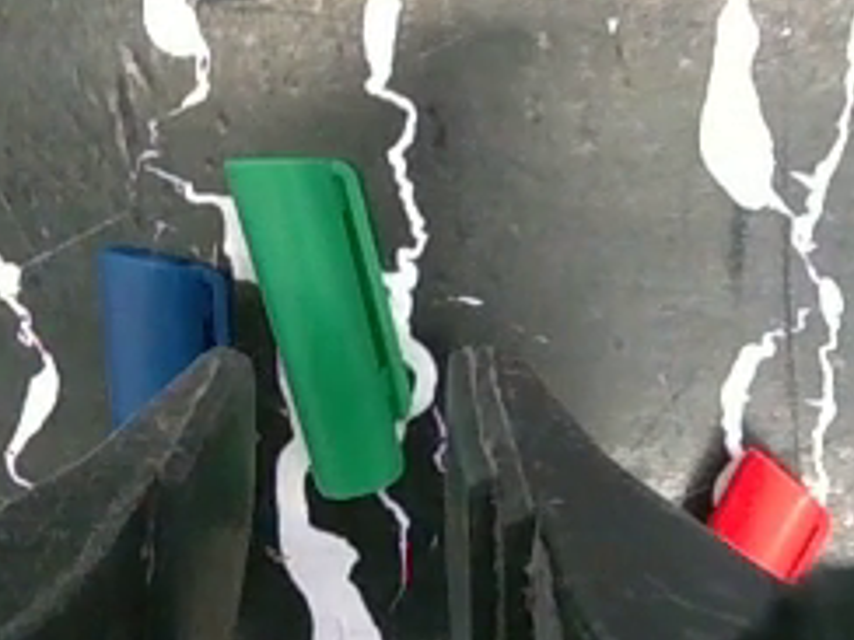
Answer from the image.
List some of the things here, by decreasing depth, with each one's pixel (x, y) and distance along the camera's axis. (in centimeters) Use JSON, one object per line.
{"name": "blue marker cap", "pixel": [159, 309], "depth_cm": 16.2}
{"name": "red marker cap", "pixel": [764, 508], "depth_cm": 16.1}
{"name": "green marker cap", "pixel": [306, 222], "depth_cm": 15.9}

